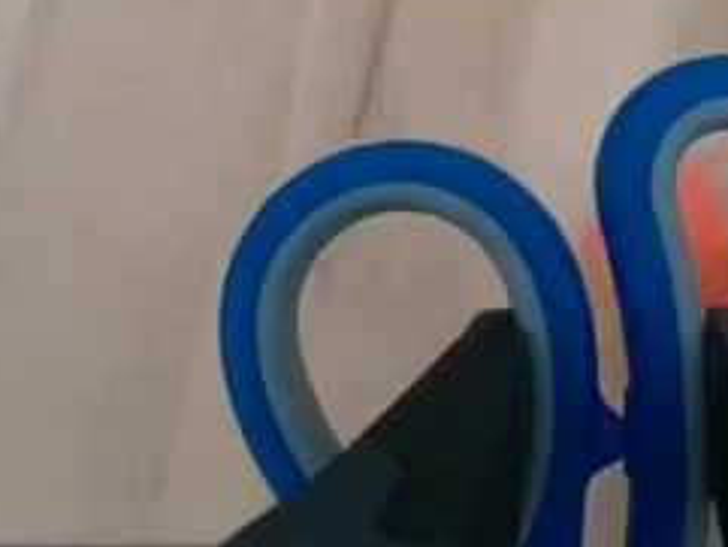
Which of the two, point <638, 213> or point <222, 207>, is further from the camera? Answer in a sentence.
Point <222, 207> sits farther back.
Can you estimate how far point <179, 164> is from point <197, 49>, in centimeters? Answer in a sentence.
It comes to 2.2 cm.
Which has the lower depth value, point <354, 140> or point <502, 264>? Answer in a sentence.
Point <502, 264> is the nearer one.
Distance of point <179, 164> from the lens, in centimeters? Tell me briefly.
Estimated at 18.1 cm.
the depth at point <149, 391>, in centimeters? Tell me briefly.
Roughly 17.9 cm.
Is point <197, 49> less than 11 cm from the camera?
No.
